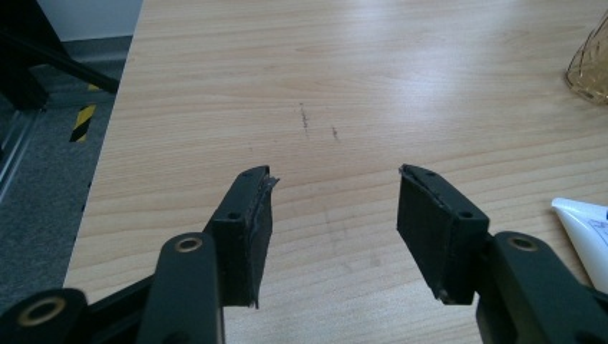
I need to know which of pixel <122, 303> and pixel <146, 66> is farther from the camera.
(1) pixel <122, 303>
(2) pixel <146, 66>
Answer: (2) pixel <146, 66>
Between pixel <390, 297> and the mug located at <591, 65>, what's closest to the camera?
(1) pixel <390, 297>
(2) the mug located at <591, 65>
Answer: (1) pixel <390, 297>
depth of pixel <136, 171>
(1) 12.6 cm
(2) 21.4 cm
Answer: (2) 21.4 cm
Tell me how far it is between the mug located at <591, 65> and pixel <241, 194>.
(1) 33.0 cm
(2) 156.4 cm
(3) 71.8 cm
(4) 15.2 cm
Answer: (1) 33.0 cm
